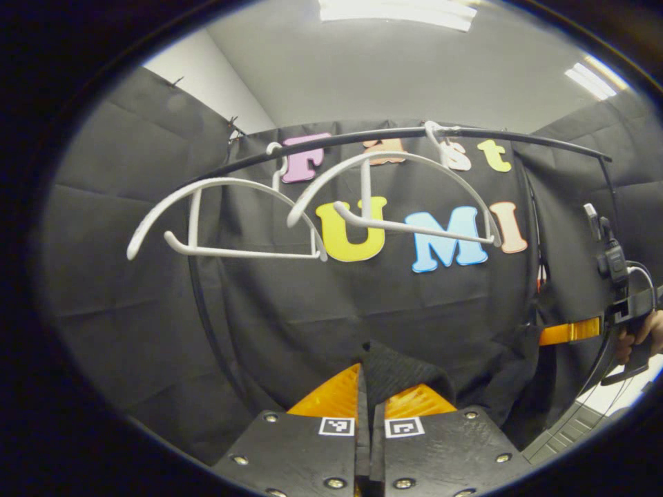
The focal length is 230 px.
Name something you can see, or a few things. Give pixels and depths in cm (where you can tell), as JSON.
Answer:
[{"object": "black garment", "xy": [401, 370]}, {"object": "black rail", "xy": [411, 132], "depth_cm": 27.2}]

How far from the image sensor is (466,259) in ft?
2.891

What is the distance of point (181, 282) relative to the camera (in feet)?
2.583

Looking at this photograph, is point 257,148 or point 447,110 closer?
point 257,148

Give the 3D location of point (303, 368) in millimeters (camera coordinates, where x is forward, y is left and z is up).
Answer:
(843, 147, -595)

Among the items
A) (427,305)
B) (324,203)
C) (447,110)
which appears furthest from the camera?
(447,110)

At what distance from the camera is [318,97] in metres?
2.093

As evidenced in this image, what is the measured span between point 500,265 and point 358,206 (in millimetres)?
804

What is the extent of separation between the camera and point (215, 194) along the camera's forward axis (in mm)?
1026

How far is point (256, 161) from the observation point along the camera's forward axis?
12.82 inches

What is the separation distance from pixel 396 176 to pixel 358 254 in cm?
50.7

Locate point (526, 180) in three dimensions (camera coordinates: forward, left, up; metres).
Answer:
(0.901, -1.171, 0.497)

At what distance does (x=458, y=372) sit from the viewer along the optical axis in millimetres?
675

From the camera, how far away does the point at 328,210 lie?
103.0 centimetres

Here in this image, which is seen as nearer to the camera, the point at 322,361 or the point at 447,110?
the point at 322,361

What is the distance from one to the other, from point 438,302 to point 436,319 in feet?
0.260

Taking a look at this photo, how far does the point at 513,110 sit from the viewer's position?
1.445 metres

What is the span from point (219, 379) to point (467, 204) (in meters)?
1.639
